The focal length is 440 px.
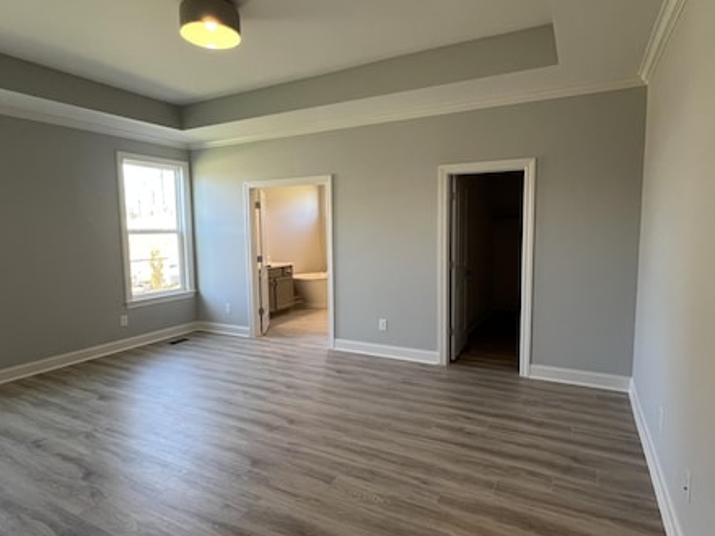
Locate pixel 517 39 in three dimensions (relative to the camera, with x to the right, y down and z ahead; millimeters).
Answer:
(1177, -1676, 3211)

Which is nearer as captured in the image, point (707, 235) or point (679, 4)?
point (707, 235)

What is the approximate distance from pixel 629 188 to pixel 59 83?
4967 millimetres

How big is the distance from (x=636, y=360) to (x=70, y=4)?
15.6ft

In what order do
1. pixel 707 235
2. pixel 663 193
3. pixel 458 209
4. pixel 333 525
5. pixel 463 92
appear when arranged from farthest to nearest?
1. pixel 458 209
2. pixel 463 92
3. pixel 663 193
4. pixel 333 525
5. pixel 707 235

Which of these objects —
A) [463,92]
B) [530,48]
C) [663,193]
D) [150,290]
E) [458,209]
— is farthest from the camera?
[150,290]

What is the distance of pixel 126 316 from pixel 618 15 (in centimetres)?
545

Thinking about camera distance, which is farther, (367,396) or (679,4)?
(367,396)

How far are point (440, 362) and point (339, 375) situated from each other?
1048 mm

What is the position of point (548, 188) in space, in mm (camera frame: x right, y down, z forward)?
(1673, -697, 3814)

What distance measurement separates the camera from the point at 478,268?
19.3 ft

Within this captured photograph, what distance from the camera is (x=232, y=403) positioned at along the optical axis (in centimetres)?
358

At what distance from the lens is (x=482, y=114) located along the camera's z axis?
4.02 metres

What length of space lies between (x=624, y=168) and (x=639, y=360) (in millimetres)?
1513

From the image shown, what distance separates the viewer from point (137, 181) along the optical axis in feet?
17.6

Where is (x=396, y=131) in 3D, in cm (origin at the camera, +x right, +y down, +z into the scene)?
(40, -139, 444)

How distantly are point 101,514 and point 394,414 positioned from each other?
1931mm

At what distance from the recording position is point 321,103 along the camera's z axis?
408 centimetres

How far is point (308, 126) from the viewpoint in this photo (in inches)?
191

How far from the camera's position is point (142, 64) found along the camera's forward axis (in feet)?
12.4

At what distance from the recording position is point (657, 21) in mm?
2462

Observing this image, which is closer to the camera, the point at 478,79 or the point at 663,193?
the point at 663,193

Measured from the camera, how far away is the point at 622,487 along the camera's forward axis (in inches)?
92.6
